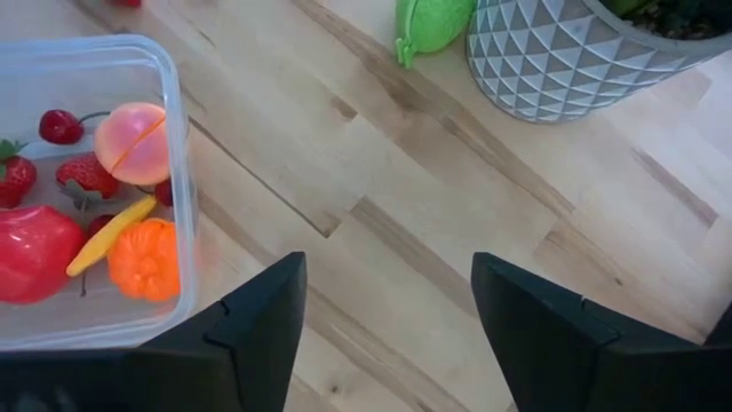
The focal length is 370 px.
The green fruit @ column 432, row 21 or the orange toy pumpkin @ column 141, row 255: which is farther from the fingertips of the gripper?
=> the green fruit
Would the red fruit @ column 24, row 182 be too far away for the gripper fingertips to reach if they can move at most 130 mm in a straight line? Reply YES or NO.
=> YES
